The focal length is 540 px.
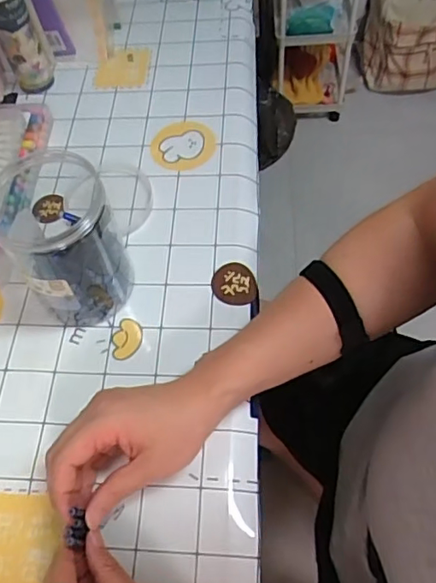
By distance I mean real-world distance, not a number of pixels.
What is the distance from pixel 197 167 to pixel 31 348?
0.933ft

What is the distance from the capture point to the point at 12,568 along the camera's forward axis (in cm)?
44.4

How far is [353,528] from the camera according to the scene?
489mm

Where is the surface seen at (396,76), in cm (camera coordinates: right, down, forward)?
(57.1, -69.0, 172.5)

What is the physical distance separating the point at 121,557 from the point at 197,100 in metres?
0.537

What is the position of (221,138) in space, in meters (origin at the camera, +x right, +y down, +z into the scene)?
(0.004, -0.191, 0.669)

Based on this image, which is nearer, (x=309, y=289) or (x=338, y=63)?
(x=309, y=289)

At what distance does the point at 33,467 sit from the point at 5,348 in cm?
12.5

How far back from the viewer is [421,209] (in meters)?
0.429

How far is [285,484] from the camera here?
45.21 inches

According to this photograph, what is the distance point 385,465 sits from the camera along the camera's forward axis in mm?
442

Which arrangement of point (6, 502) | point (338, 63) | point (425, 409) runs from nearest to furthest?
point (425, 409) < point (6, 502) < point (338, 63)

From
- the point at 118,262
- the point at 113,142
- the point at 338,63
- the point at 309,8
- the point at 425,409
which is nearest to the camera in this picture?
the point at 425,409

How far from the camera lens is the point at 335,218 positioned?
1.823 meters

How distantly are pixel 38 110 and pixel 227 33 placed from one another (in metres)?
0.306

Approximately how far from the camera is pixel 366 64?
1.753m

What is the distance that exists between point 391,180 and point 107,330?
1.532 m

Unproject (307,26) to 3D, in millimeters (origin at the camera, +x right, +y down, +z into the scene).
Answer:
(250, -743, 1490)

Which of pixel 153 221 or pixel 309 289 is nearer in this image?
pixel 309 289

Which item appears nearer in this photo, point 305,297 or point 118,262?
point 305,297

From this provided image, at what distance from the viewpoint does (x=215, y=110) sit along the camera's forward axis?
0.697 m

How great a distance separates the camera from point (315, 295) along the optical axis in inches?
18.52

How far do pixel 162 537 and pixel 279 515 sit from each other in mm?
747
